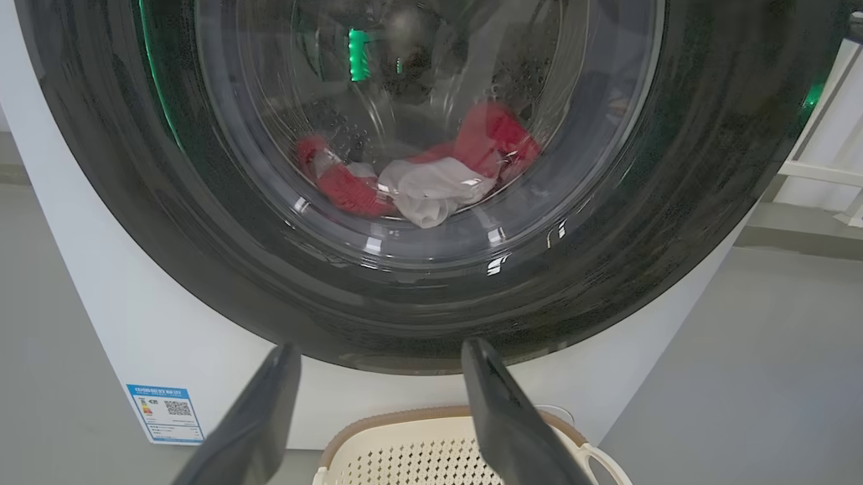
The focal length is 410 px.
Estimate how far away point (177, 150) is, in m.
0.277
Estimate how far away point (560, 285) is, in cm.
32.2
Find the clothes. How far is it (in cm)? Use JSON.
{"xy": [349, 190], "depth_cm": 40.2}
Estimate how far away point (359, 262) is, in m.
0.344
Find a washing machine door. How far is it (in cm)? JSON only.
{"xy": [695, 198], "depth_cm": 27.9}
